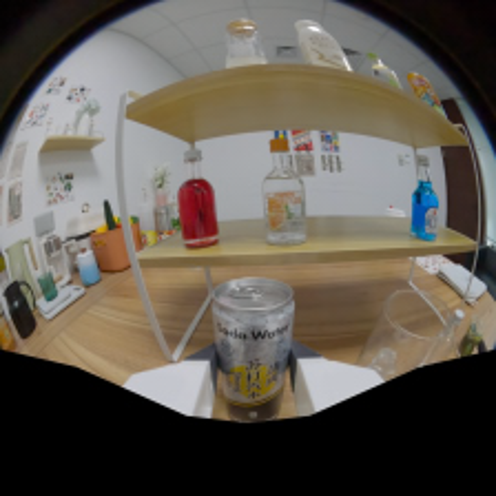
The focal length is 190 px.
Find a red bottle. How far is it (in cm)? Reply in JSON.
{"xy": [198, 207], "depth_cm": 17.5}
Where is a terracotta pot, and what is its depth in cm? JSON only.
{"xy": [111, 246], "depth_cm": 53.4}
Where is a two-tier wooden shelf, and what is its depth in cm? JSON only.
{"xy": [348, 242], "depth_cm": 16.5}
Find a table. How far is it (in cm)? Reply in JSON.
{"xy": [111, 326], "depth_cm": 28.9}
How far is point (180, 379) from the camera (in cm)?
6.9
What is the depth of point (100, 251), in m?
0.537
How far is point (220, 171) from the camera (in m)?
1.900
